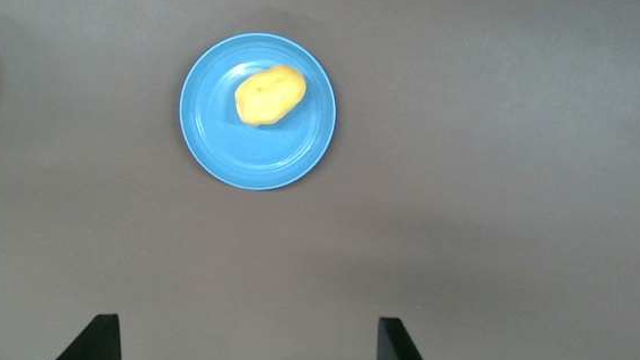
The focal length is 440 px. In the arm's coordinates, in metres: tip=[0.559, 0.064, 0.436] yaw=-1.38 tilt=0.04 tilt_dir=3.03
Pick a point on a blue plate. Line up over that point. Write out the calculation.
Blue plate: pixel (264, 156)
Where the gripper would land: (274, 162)
Error right in the image ≈ -0.013 m
Error up in the image ≈ 0.008 m
Image right, in the arm's axes = (cos(yaw), sin(yaw)) = (cos(-1.38), sin(-1.38)) = (0.190, -0.982)
Image up, in the arm's axes = (-sin(yaw), cos(yaw)) = (0.982, 0.190)
Move = error right * image right + error up * image up = -0.013 * (0.190, -0.982) + 0.008 * (0.982, 0.190) = (0.005, 0.014) m
New position = tip + move = (0.559, 0.064) + (0.005, 0.014) = (0.564, 0.078) m
Length of the move = sqrt(0.005^2 + 0.014^2) = 0.015 m
Lined up already (within 0.02 m)? 0.015 < 0.02, so yes
